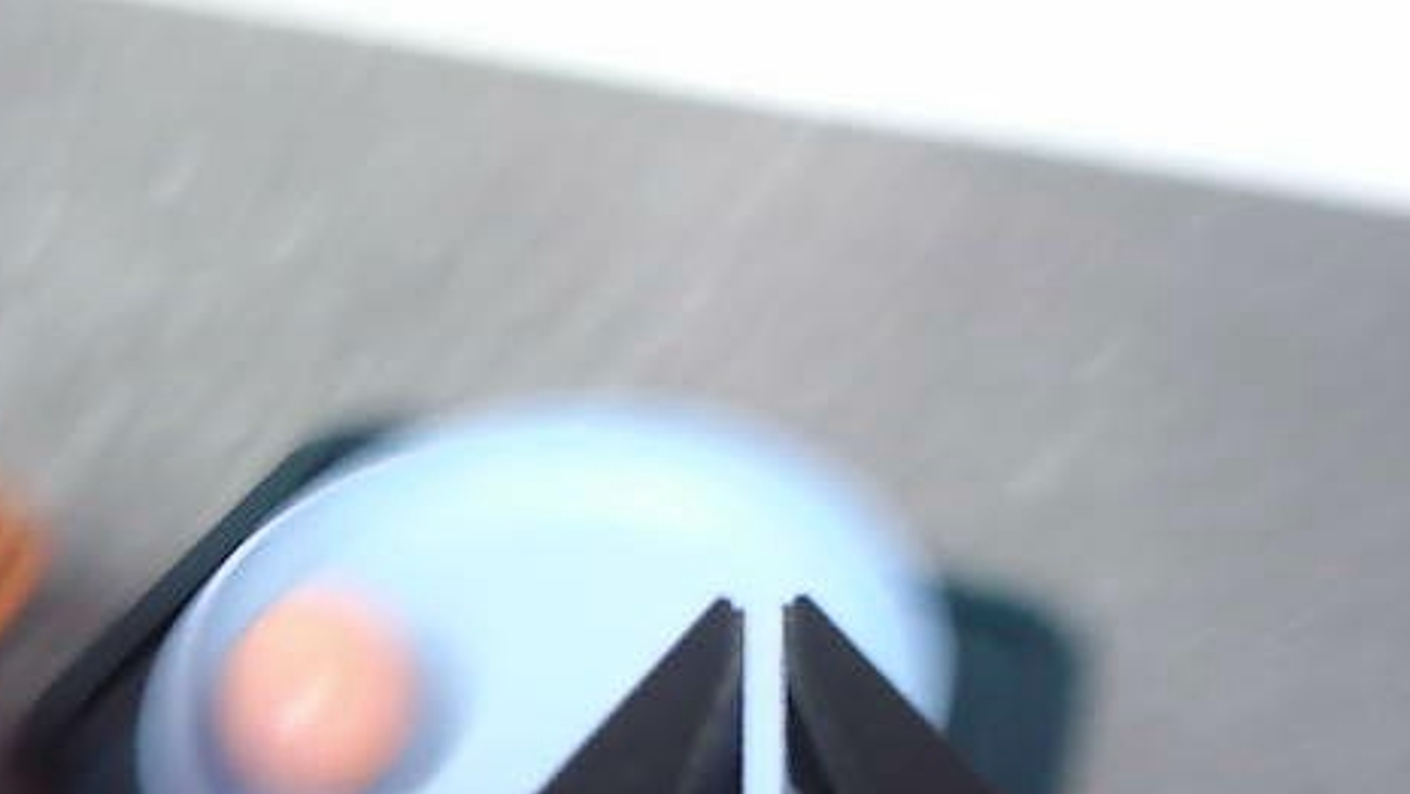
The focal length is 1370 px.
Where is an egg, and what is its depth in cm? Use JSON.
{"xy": [316, 704], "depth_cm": 32.4}
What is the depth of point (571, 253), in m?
0.581
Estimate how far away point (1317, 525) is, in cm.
46.5
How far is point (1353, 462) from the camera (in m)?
0.495
